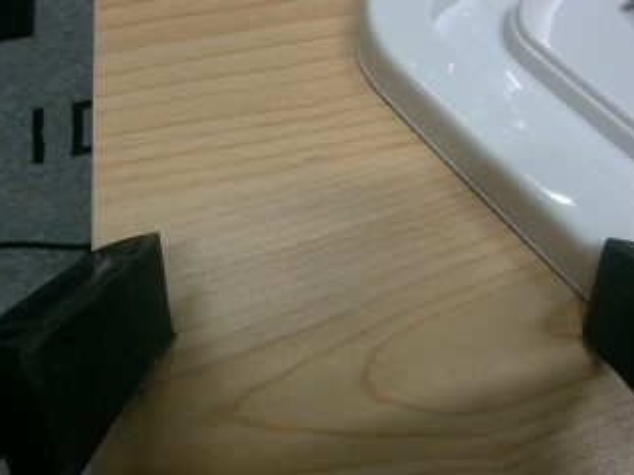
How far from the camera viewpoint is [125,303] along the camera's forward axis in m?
0.073

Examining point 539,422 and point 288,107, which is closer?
point 539,422

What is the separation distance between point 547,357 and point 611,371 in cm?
1.4

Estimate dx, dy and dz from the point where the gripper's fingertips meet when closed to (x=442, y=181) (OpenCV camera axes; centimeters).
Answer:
(1.9, -2.3, 0.0)

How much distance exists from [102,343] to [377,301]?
5.8cm

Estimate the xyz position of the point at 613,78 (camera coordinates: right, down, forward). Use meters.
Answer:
(0.086, -0.046, 0.119)

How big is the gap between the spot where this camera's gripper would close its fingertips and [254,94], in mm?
62

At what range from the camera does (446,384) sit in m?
0.092

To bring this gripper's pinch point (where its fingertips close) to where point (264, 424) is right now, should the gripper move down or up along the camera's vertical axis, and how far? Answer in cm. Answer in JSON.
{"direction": "down", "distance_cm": 3.2}

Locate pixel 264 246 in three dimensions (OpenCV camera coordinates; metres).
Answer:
(-0.013, 0.002, 0.108)

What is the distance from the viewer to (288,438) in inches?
3.51

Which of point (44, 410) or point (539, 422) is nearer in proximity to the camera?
point (44, 410)

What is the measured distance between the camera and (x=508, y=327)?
96 millimetres

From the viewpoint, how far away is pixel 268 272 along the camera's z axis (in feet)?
0.344

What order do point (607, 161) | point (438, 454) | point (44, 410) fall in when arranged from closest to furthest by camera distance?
1. point (44, 410)
2. point (438, 454)
3. point (607, 161)

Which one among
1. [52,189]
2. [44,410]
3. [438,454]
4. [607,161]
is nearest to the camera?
[44,410]

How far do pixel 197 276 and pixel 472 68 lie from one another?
0.089 m

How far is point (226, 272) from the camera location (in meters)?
0.105

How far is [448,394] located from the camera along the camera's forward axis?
91 millimetres

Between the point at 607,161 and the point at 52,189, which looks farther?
the point at 52,189

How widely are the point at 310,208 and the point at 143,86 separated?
2.59 inches

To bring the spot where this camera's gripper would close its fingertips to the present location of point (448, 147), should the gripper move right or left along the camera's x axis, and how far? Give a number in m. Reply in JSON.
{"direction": "right", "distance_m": 0.020}

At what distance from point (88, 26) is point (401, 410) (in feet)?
3.812

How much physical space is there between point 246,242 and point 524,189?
68 millimetres

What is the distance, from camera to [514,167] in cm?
9.9

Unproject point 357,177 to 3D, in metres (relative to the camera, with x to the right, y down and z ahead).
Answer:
(0.011, -0.016, 0.115)

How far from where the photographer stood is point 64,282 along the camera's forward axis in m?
0.070
